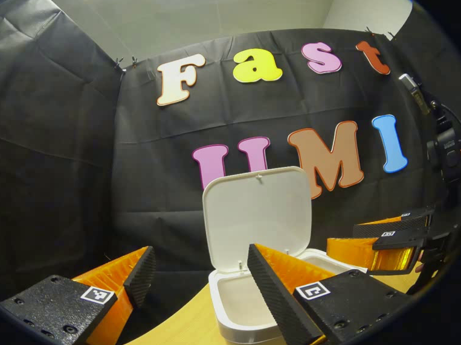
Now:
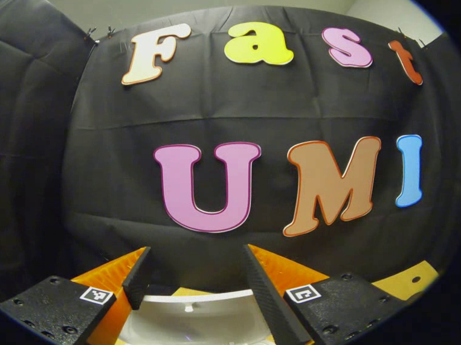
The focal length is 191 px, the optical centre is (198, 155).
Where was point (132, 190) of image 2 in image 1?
[178, 184]
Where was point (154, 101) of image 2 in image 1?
[187, 116]
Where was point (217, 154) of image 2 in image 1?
[240, 147]
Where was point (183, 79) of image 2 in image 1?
[206, 97]
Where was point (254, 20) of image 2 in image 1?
[250, 47]
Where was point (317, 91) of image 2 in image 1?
[302, 96]
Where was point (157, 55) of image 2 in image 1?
[183, 81]
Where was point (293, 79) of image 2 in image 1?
[284, 89]
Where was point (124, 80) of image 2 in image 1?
[159, 102]
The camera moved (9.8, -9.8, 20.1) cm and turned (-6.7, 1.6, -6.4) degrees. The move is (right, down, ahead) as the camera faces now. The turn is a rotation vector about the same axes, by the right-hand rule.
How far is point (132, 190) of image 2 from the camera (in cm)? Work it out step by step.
In image 1: (178, 184)
Lens distortion: too large to triangulate
Depth: about 58.3 cm
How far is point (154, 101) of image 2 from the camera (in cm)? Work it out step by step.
In image 1: (187, 116)
Lens distortion: too large to triangulate
Depth: about 59.0 cm
